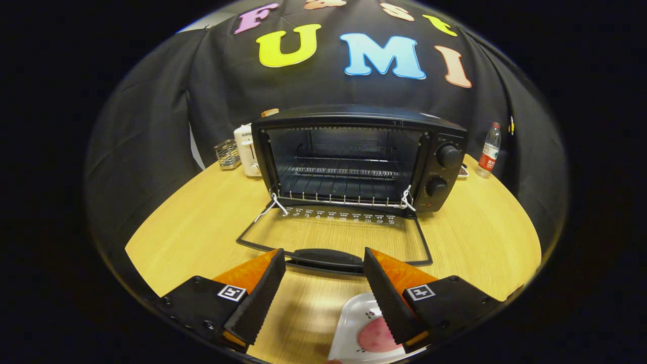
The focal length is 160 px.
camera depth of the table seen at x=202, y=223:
23.8 centimeters
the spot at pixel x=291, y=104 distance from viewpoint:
60.6 centimeters
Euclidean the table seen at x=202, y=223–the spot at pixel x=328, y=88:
67.3 centimeters
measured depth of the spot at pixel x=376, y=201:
24.2 centimeters
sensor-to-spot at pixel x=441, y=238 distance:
21.1 centimeters
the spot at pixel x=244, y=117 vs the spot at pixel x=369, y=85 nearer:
the spot at pixel x=369, y=85
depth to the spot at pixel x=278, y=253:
12.5 centimeters
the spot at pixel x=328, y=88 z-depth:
55.5 centimeters
